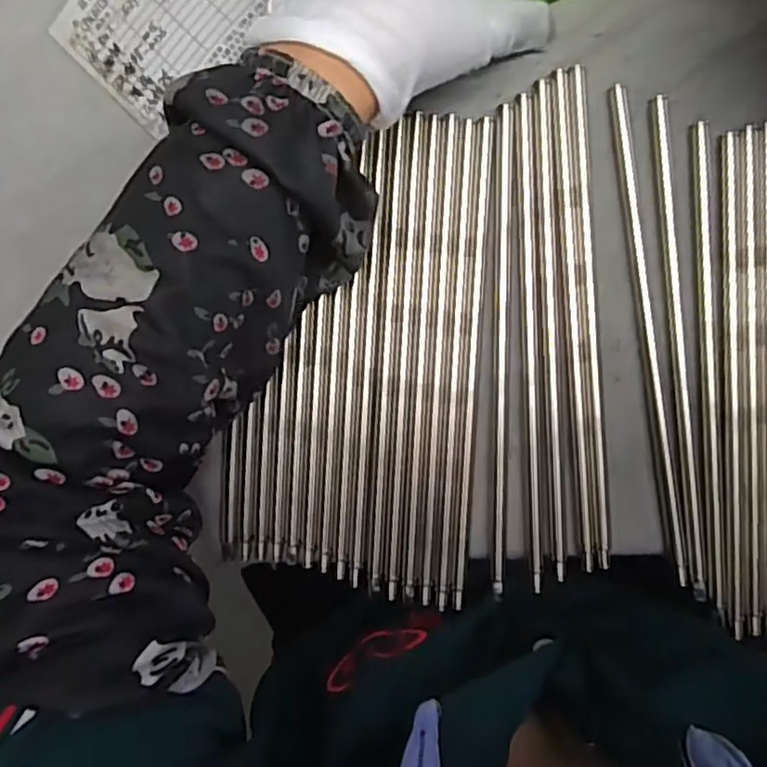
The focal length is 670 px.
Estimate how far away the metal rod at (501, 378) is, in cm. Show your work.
Endpoints: (504, 102), (501, 593)
True size ≈ 22.7 cm
Size in pixels = sqrt((504 - 501)^2 + (593 - 102)^2) = 491 px
Depth = focal length * true size / size in pixels = 670 * 22.7 / 491 = 31.0 cm
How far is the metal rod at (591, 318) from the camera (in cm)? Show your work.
Endpoints: (579, 68), (604, 568)
True size ≈ 22.6 cm
Size in pixels = sqrt((604 - 579)^2 + (568 - 68)^2) = 501 px
Depth = focal length * true size / size in pixels = 670 * 22.6 / 501 = 30.2 cm
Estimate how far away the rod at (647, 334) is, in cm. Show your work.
Endpoints: (615, 85), (682, 585)
True size ≈ 22.9 cm
Size in pixels = sqrt((682 - 615)^2 + (585 - 85)^2) = 504 px
Depth = focal length * true size / size in pixels = 670 * 22.9 / 504 = 30.4 cm
